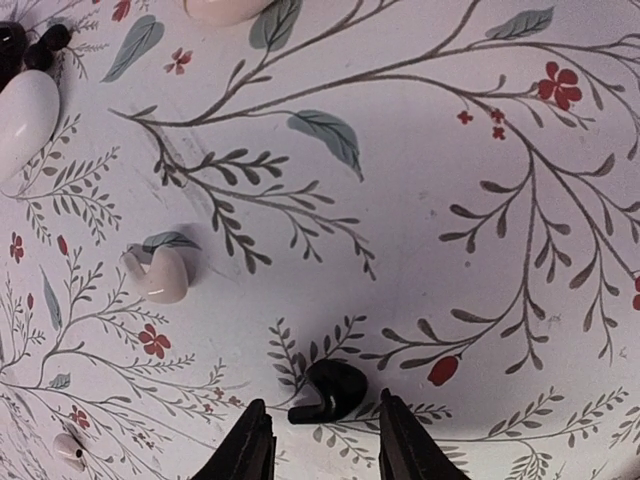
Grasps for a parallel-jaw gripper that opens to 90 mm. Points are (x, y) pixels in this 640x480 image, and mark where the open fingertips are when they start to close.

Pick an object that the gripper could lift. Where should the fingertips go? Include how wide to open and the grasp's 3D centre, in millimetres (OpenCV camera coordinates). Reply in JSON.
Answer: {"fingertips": [[155, 219], [177, 324]], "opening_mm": 36, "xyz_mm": [-52, 12, 106]}

